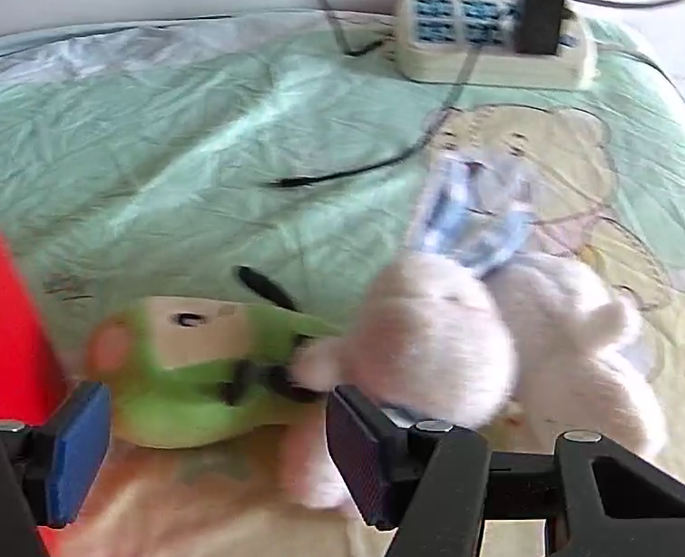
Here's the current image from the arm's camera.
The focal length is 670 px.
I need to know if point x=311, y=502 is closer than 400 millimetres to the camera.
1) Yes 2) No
1
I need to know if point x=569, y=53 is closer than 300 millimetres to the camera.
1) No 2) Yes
1
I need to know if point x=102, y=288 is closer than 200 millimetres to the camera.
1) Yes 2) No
2
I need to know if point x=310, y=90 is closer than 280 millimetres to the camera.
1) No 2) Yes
1
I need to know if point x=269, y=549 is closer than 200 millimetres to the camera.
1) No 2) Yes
1
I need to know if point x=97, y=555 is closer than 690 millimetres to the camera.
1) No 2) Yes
2
